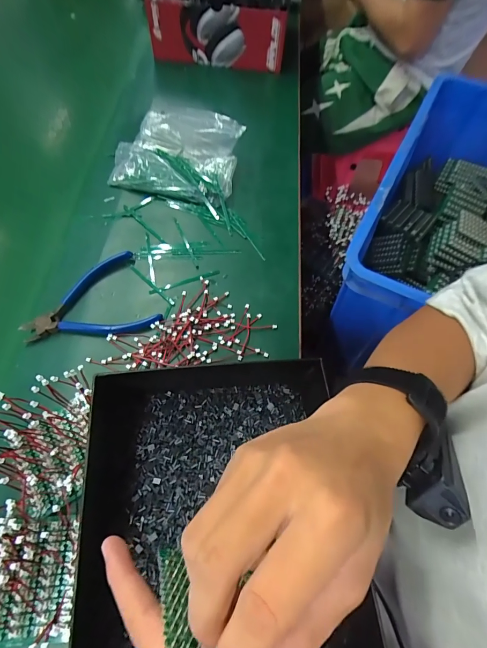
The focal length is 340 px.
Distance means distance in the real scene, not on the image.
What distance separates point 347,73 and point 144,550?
113.9 cm

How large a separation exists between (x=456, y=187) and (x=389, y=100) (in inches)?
13.79

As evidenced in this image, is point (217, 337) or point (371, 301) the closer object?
point (217, 337)

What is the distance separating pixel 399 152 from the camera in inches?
23.60

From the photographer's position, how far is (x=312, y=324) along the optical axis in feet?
2.543

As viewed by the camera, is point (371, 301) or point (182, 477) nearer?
point (182, 477)

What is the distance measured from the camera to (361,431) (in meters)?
0.181

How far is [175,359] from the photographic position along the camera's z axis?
36.8cm

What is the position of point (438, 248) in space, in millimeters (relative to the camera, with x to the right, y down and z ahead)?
(363, -140, 640)

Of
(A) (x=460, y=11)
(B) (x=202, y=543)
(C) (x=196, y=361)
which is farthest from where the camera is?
(A) (x=460, y=11)

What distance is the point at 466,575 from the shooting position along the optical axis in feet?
0.688

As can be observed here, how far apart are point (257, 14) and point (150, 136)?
285 mm

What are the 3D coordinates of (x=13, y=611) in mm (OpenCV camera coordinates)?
(-174, 217, 259)

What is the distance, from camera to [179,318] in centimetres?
38.6

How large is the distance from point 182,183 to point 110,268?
0.157 metres

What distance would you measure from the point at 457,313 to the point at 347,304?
28.1cm

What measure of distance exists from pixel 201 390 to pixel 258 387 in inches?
2.07

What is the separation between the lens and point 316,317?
788 millimetres

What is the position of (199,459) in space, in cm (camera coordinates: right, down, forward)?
(-3.6, 11.2, 28.4)

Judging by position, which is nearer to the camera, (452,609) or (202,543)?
(202,543)

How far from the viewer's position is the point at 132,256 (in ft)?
1.413

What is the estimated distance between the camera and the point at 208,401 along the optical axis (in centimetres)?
30.9

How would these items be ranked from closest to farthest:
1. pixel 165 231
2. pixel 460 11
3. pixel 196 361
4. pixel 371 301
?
pixel 196 361 → pixel 165 231 → pixel 371 301 → pixel 460 11
